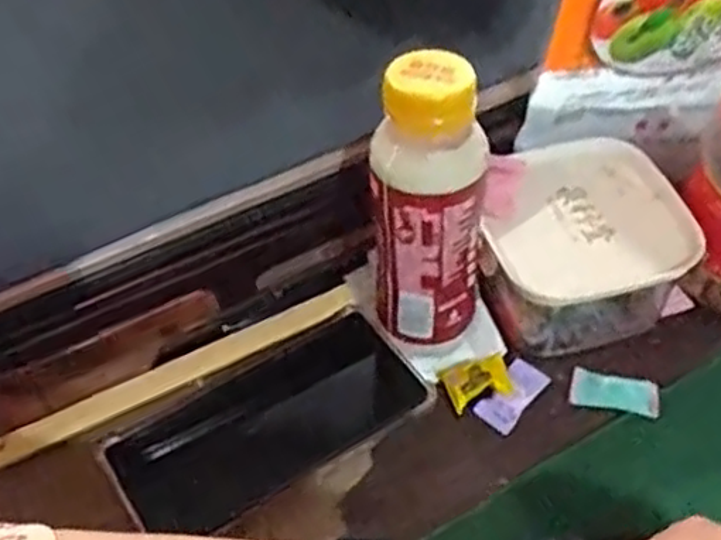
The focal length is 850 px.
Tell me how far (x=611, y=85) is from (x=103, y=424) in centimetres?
33.4

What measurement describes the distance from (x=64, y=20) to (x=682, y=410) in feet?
1.46

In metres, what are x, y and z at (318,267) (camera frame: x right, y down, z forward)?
(-0.025, -0.001, 0.504)

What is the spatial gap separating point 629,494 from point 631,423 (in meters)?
0.04

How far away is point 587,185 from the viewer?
48.8cm

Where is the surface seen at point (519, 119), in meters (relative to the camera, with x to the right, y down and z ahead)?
(0.090, -0.085, 0.487)

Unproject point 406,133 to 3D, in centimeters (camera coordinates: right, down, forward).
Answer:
(2.0, -6.0, 38.0)

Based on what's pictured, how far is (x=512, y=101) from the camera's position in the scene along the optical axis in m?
0.48

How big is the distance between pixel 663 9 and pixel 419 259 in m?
0.17

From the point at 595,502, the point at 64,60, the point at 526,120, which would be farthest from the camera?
the point at 64,60

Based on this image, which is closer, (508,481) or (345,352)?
(508,481)

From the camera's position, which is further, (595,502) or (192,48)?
(192,48)

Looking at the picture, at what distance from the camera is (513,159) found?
1.614 ft

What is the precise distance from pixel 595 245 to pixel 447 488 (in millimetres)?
151

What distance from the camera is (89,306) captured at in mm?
424

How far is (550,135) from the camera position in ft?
1.63

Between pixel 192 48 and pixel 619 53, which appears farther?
pixel 192 48

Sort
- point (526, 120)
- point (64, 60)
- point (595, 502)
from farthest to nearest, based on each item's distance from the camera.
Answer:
point (64, 60) → point (526, 120) → point (595, 502)

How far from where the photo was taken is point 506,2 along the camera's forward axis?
2.457 ft

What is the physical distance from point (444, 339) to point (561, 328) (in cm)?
6.8

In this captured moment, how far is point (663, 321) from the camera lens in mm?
499

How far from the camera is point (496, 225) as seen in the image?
0.47 meters

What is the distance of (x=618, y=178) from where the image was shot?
0.50 m
